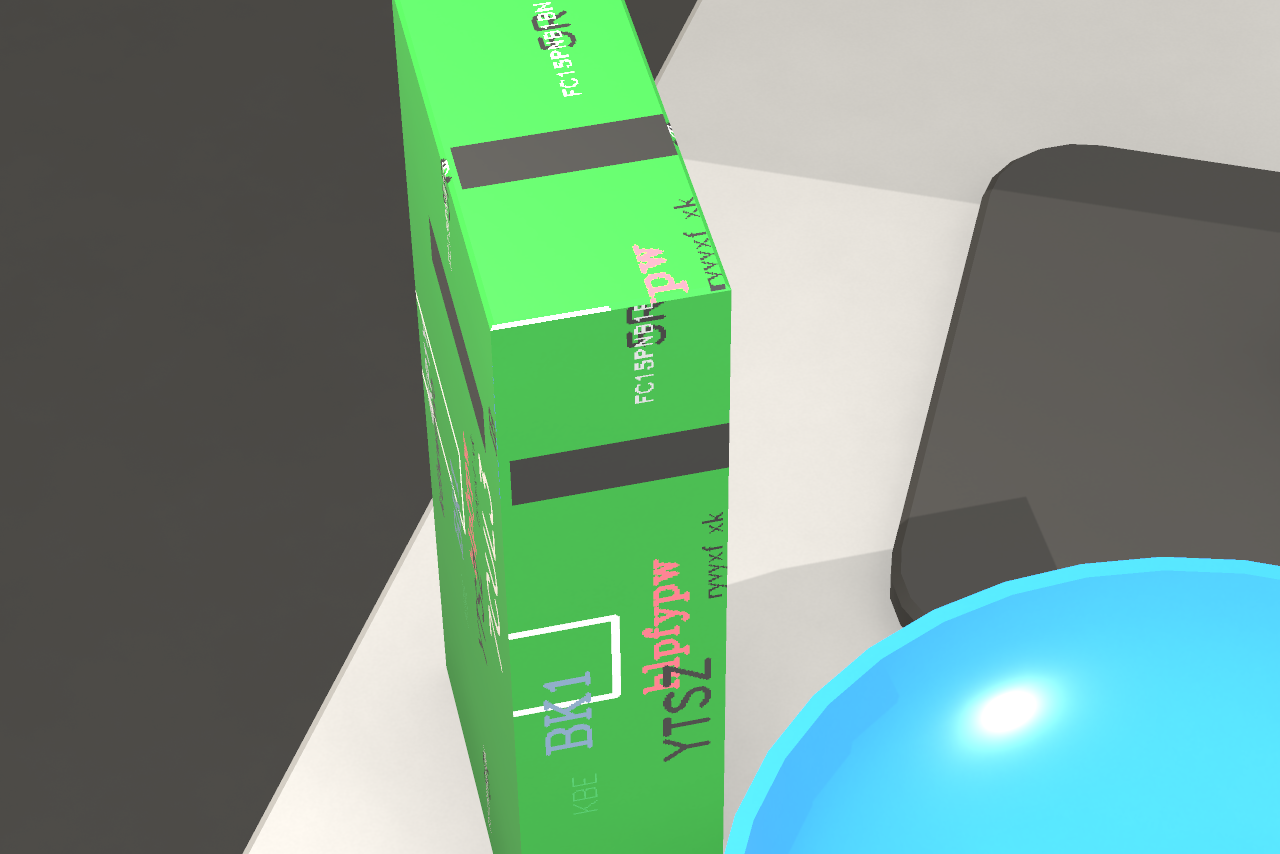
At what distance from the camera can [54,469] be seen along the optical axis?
1.789 metres

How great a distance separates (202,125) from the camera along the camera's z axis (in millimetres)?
1992

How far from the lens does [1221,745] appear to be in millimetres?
530

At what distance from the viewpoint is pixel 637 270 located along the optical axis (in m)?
0.508

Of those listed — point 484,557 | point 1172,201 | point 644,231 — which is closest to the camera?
point 644,231

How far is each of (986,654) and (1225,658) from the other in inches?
1.59

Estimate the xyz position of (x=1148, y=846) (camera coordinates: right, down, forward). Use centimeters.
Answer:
(8.3, 6.8, 52.5)

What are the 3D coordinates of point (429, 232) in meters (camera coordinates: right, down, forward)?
(-0.037, -0.034, 0.567)

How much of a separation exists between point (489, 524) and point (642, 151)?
7.1 centimetres

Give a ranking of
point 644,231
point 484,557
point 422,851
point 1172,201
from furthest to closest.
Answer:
point 1172,201, point 422,851, point 484,557, point 644,231

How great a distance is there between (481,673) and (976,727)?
4.82 inches

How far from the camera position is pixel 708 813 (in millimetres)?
601

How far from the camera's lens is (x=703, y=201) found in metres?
0.796

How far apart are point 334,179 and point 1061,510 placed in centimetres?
128.9

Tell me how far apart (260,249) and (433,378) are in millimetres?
1323

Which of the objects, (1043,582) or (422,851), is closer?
(1043,582)

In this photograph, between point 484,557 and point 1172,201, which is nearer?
point 484,557

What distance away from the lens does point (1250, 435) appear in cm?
72.5

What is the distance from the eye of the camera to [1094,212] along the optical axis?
0.777m

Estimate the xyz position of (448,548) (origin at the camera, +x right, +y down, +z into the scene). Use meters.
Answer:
(-0.038, 0.024, 0.637)

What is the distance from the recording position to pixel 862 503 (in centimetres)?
72.5

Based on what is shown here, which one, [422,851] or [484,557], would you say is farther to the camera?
[422,851]

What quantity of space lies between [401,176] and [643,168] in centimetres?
144.4
